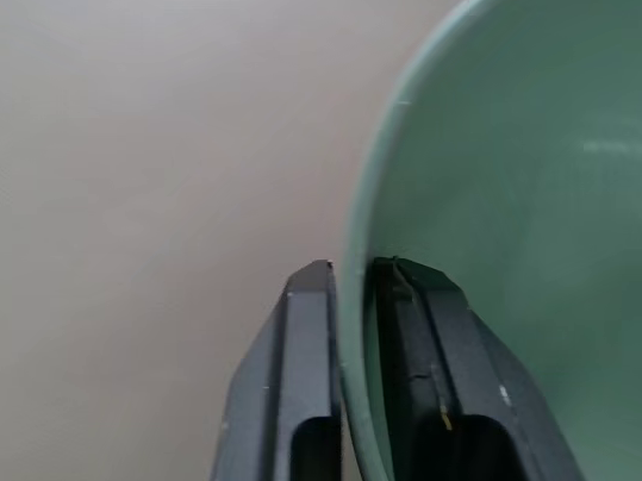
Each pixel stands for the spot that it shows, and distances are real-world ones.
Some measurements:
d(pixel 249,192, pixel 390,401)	6.3 cm.
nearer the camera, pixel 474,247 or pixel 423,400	Pixel 423,400.
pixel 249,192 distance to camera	11.7 cm.
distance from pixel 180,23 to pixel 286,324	9.6 cm.
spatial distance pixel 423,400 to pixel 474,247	5.4 cm.
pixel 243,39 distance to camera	12.8 cm.
